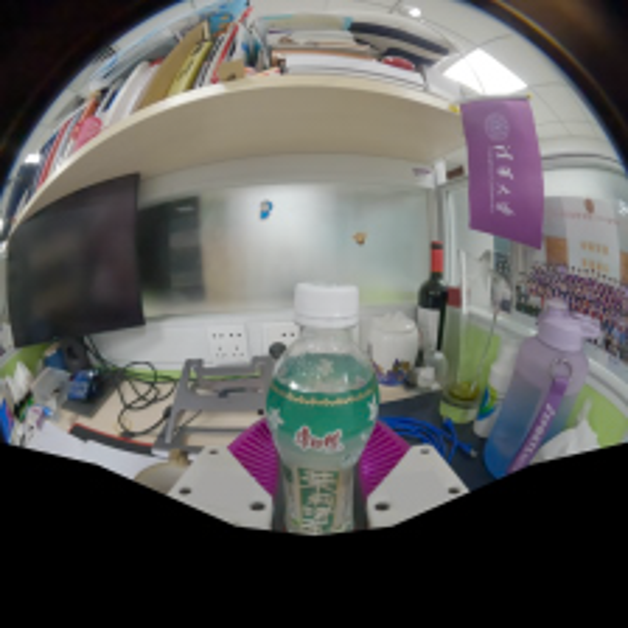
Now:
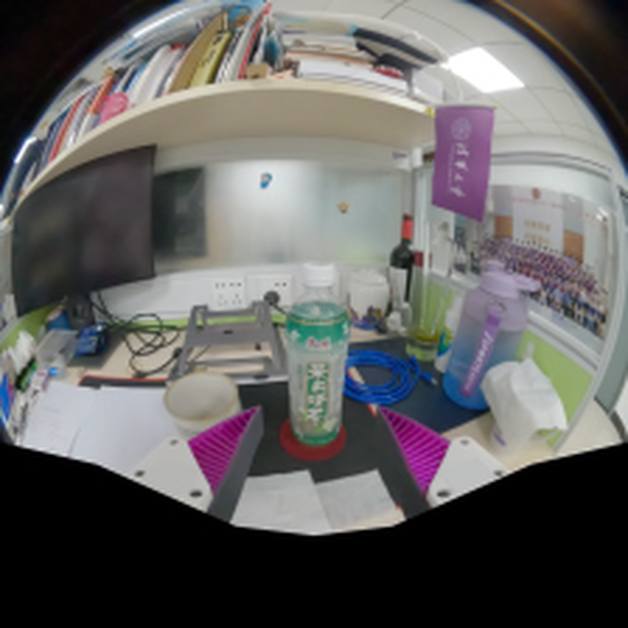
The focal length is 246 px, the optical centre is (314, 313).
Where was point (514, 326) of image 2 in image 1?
[576, 387]
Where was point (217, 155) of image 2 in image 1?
[208, 183]
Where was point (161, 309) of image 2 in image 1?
[155, 358]
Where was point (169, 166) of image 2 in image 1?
[156, 198]
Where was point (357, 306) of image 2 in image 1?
[381, 360]
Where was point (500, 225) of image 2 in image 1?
[552, 250]
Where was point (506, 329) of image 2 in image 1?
[568, 394]
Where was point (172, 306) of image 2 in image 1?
[167, 356]
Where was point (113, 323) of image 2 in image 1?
[106, 369]
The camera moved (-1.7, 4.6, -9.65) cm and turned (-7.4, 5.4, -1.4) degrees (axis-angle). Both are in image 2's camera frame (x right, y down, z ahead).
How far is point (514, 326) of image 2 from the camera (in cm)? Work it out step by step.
In image 1: (576, 387)
Lens distortion: too large to triangulate
Depth by eye ≈ 24.1 cm
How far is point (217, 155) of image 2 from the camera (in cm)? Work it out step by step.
In image 1: (208, 183)
Lens distortion: too large to triangulate
Depth by eye ≈ 45.1 cm
